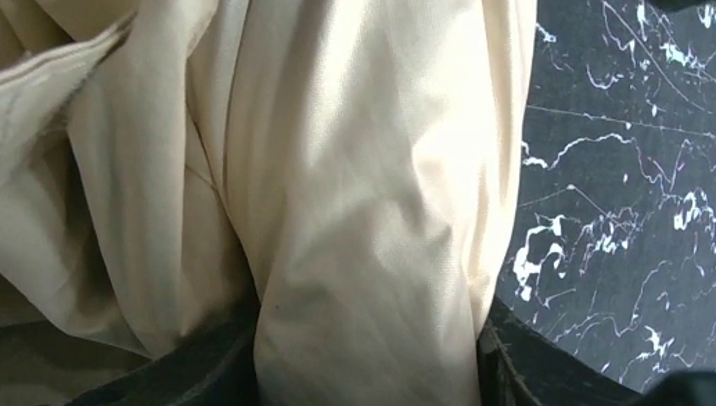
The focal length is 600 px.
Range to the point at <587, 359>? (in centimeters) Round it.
The range from the camera to the point at <587, 359> is 29 cm.
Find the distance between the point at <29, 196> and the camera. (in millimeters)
The point at <29, 196> is at a depth of 101 mm.
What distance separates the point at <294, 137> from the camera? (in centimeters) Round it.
The depth of the point at <294, 137> is 9 cm.
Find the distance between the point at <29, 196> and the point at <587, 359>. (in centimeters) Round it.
The Euclidean distance from the point at <29, 196> to the point at <587, 359> measures 27 cm.
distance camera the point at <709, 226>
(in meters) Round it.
In camera coordinates, the point at <709, 226> has a depth of 0.42 m.
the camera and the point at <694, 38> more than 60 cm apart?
No
